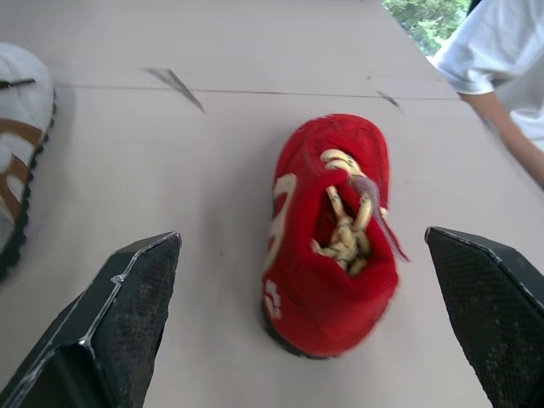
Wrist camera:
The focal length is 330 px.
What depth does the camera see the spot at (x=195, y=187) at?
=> Its depth is about 19.6 cm.
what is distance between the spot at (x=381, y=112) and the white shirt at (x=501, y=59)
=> About 54.3 cm apart.
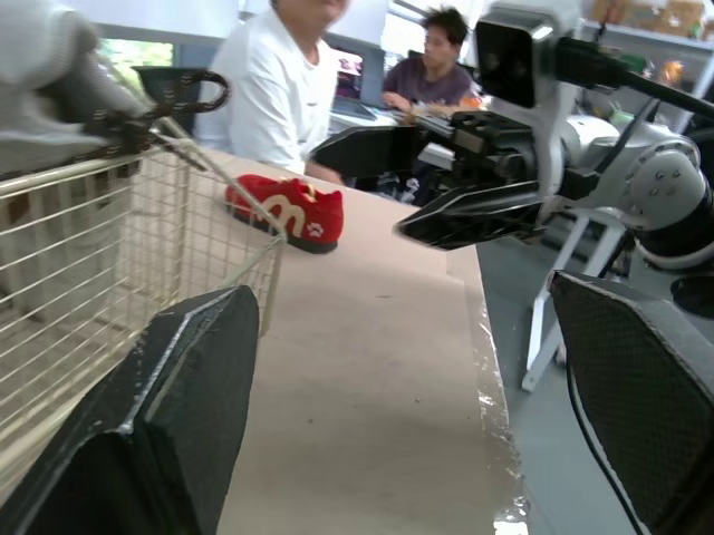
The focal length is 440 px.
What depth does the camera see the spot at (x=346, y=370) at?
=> Its depth is about 31.6 cm.
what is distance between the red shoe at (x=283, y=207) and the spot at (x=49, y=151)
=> About 30.3 cm apart.
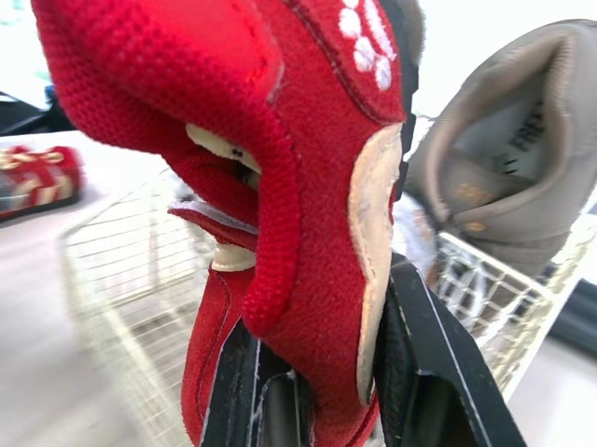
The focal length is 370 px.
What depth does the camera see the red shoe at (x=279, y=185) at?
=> Its depth is about 5.2 cm.
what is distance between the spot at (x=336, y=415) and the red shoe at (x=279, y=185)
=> About 4.6 cm apart.
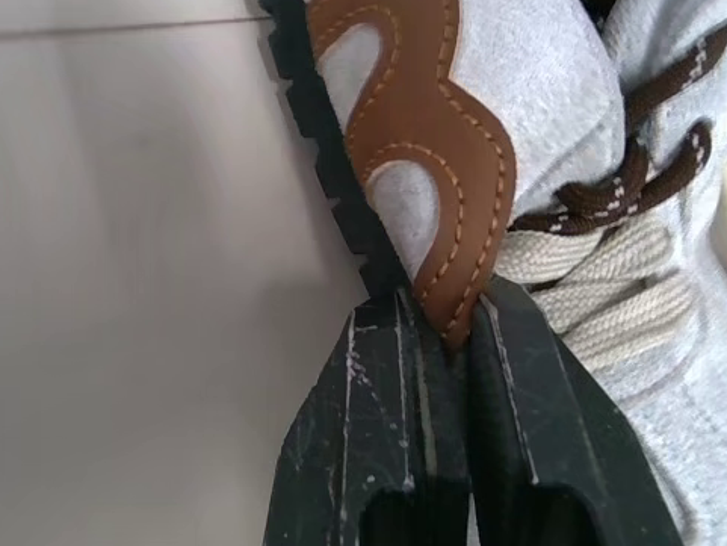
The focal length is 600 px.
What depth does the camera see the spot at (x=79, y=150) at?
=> Its depth is about 10.0 cm.
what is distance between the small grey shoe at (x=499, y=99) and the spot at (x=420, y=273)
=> About 2.6 cm apart.
